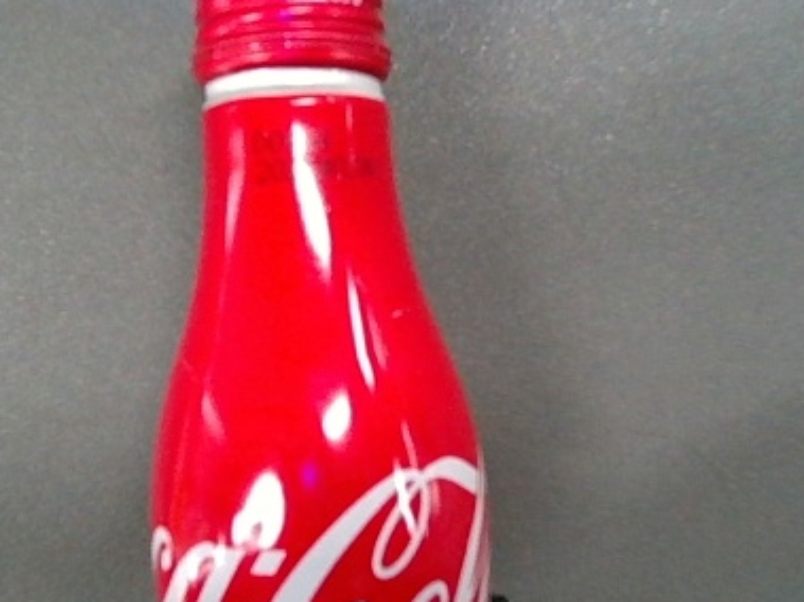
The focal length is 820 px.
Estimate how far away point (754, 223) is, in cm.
14.9
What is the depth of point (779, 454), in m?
0.155
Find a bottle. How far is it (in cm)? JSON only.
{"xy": [319, 501], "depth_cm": 10.2}
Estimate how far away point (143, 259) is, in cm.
14.9
